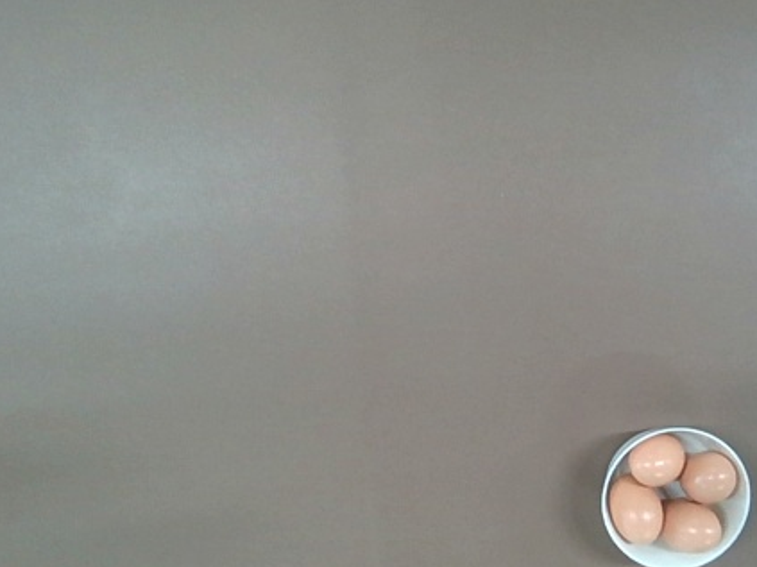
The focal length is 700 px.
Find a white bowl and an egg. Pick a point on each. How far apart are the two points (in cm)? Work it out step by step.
White bowl: pixel (732, 510), depth ≈ 55.1 cm
Egg: pixel (632, 505), depth ≈ 54.7 cm
Offset across the image ≈ 8.1 cm
Depth offset = 55.1 - 54.7 = 0.4 cm
Total distance = √(offset across the image² + depth offset²) = √(8.1² + 0.4²) = 8.1 cm
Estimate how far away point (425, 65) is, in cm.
54.5
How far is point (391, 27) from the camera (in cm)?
54.1
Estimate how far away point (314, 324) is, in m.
0.571
